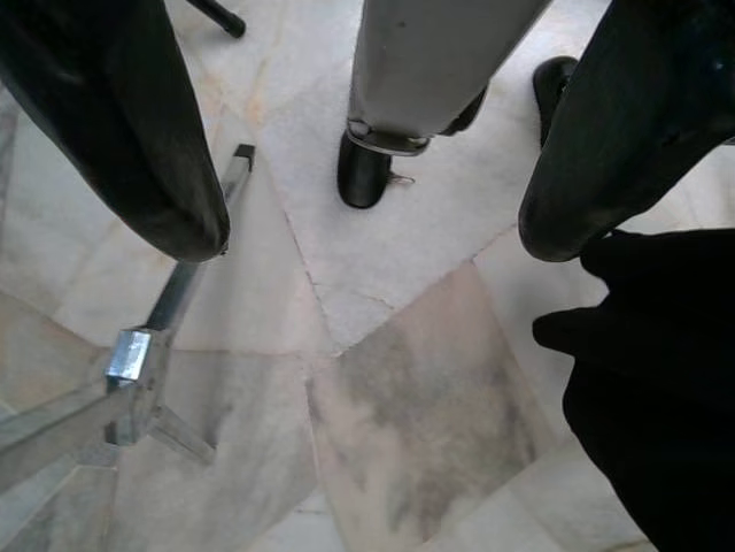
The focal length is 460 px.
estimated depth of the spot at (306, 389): 24.7 inches
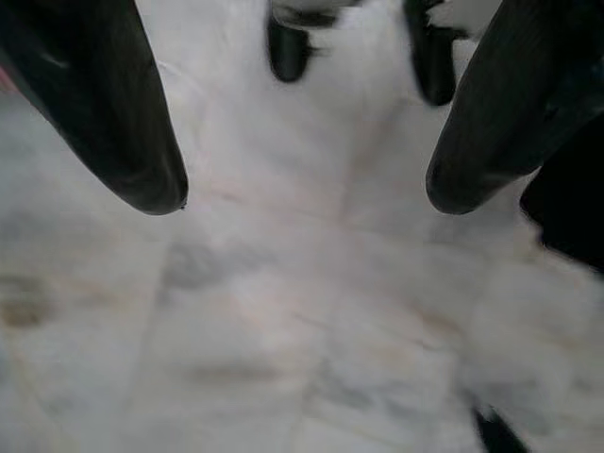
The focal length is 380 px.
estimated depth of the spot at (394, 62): 23.7 inches
